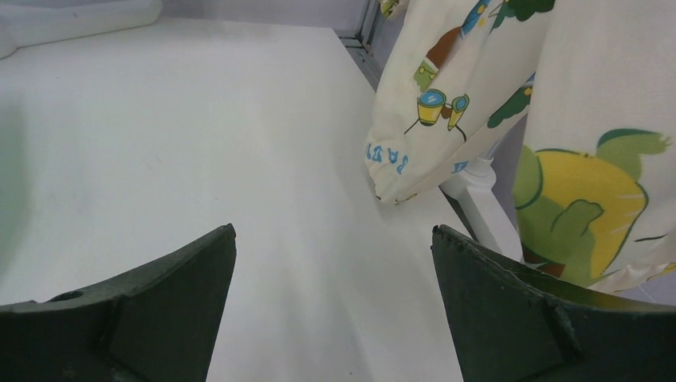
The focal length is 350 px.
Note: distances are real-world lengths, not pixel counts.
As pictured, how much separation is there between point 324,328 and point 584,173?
0.19m

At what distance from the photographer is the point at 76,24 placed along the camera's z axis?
36.2 centimetres

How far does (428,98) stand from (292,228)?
143mm

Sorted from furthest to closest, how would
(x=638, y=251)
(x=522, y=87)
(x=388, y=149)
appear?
(x=388, y=149), (x=522, y=87), (x=638, y=251)

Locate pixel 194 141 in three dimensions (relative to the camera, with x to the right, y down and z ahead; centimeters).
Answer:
(-13.1, -4.7, 31.9)

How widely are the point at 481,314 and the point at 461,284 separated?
0.02m

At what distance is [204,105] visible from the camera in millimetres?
355

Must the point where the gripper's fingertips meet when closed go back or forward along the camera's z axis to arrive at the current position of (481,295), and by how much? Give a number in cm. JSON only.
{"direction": "back", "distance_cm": 5.0}

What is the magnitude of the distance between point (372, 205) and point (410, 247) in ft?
0.17

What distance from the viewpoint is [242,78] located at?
0.40 m

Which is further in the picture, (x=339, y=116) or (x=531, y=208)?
(x=339, y=116)

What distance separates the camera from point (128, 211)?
10.14 inches

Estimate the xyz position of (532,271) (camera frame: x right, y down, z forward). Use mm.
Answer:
(53, 22, 93)

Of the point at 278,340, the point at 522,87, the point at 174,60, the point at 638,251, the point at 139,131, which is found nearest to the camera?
the point at 638,251

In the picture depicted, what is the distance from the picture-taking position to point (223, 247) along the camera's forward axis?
132mm

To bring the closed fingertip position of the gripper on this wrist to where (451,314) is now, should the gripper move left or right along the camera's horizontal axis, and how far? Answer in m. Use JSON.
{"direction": "right", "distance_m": 0.044}

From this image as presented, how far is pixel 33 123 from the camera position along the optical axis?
0.29m

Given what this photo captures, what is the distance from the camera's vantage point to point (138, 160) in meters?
0.29

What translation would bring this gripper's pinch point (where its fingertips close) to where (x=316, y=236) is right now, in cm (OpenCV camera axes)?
(-1.5, 2.0, 13.2)

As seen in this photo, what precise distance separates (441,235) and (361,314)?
0.13 meters

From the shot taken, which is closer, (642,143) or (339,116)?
(642,143)

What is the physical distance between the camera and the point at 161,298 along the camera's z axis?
0.09m

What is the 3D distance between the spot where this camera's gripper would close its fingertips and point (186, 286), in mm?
66

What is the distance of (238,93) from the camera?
0.38 meters

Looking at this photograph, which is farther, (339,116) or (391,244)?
(339,116)

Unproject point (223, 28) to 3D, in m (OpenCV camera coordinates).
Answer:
(-0.153, -0.224, 0.467)

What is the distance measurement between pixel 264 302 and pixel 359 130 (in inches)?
8.79
